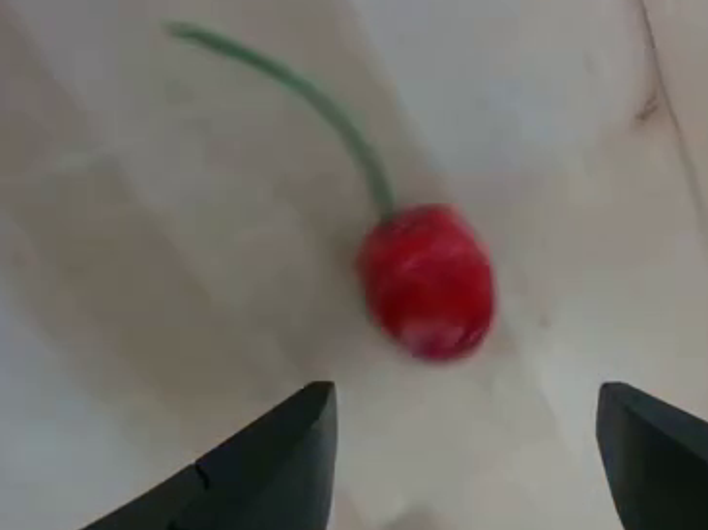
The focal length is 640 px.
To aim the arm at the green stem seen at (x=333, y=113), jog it 0.03 metres to the left and 0.05 metres up.
